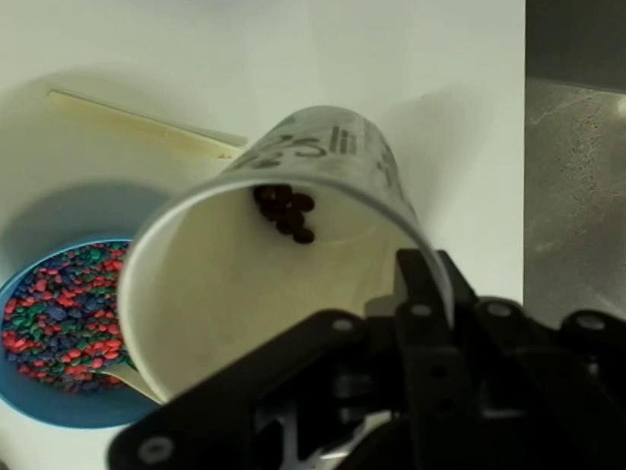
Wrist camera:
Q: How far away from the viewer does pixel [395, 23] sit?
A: 44.2cm.
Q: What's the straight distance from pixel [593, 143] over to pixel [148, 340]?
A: 171.5cm.
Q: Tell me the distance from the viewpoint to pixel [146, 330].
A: 16.0cm.
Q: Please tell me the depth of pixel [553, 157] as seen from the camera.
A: 158.3cm.
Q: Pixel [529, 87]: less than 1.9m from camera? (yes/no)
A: Yes.
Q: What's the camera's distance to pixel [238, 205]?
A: 23.4cm.
